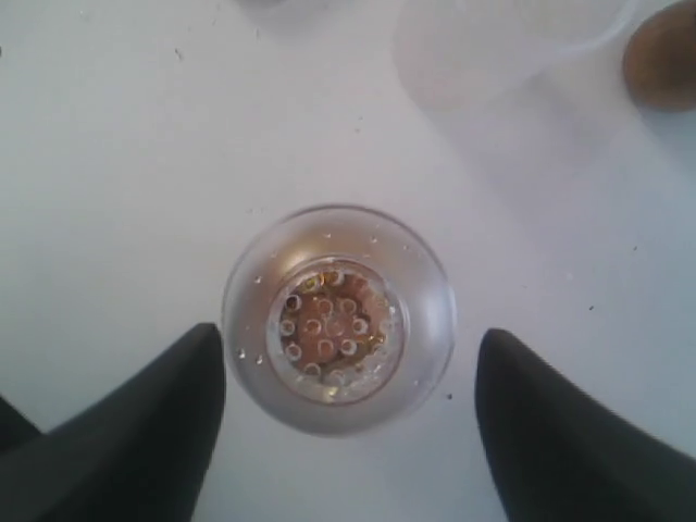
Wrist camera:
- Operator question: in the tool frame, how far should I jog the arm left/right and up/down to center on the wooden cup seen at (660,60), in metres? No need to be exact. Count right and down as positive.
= 0.21, -0.06
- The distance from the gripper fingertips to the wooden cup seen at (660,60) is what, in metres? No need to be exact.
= 0.35
